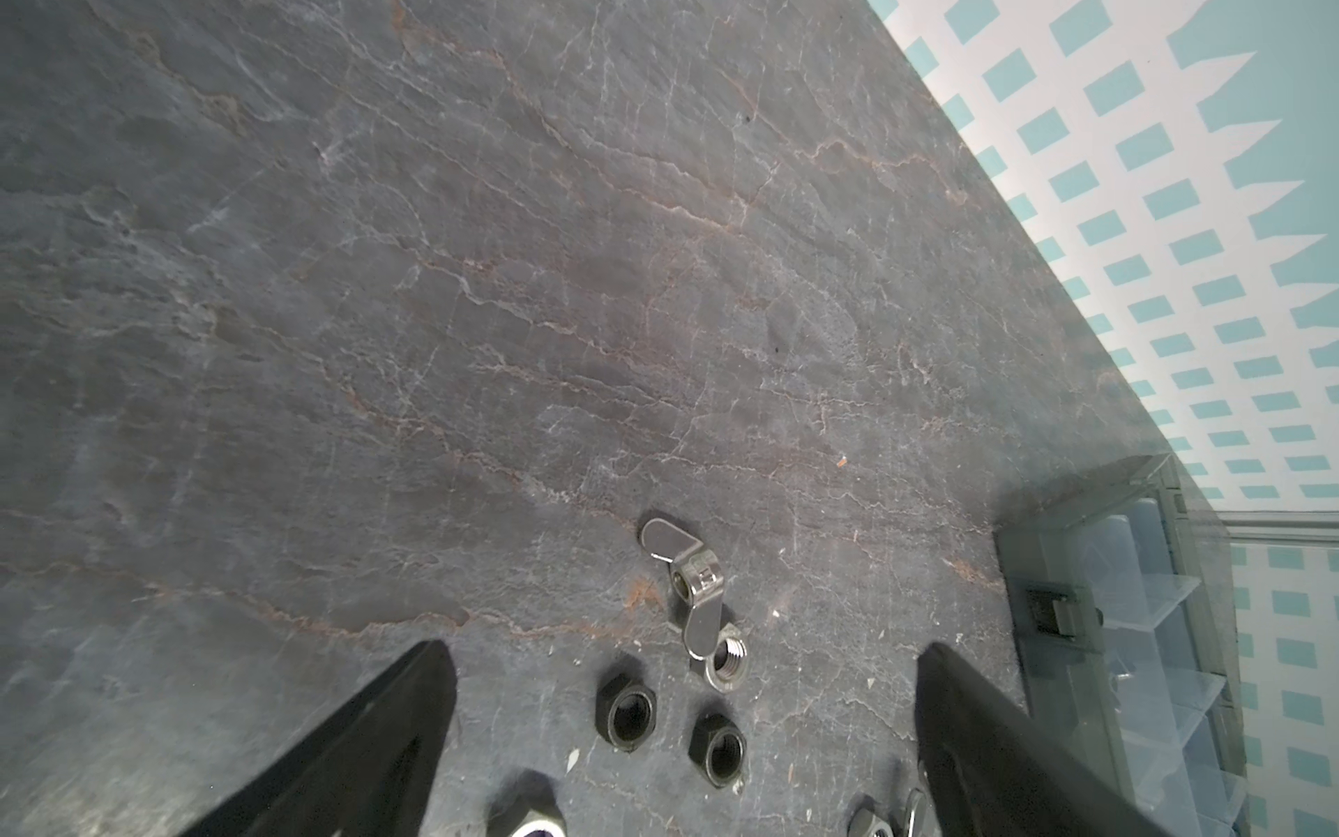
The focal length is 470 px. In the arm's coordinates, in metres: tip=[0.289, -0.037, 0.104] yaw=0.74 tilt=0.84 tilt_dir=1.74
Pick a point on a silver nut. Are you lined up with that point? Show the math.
Silver nut: pixel (724, 665)
Going straight down, the gripper lands at: (539, 600)
Gap right in the picture ≈ 0.083 m
Gap up in the picture ≈ -0.031 m
Picture right, in the arm's axes = (cos(yaw), sin(yaw)) = (cos(0.74), sin(0.74)) = (0.738, 0.674)
Picture up, in the arm's axes = (-sin(yaw), cos(yaw)) = (-0.674, 0.738)
Move = gap right · picture right + gap up · picture up = 0.083 · (0.738, 0.674) + (-0.031) · (-0.674, 0.738) = (0.082, 0.033) m
New position = tip + move = (0.289, -0.037) + (0.082, 0.033) = (0.371, -0.004) m
Distance to move = √(0.082² + 0.033²) = 0.088 m
Lined up (within 0.02 m)? 0.088 ≥ 0.02, so no
